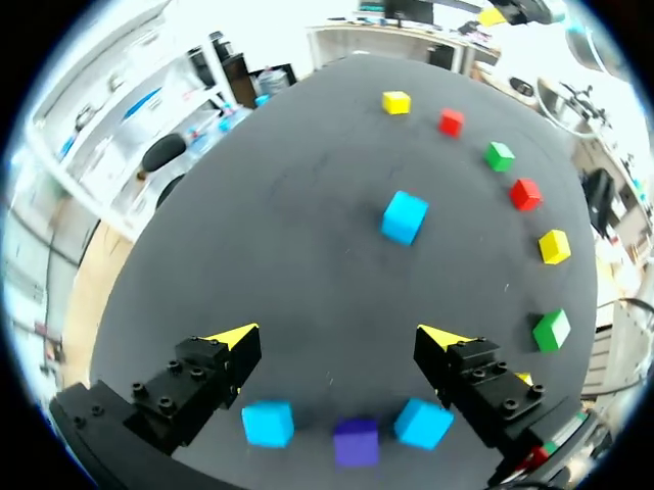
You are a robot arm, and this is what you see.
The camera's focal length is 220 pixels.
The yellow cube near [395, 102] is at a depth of 11 inches.
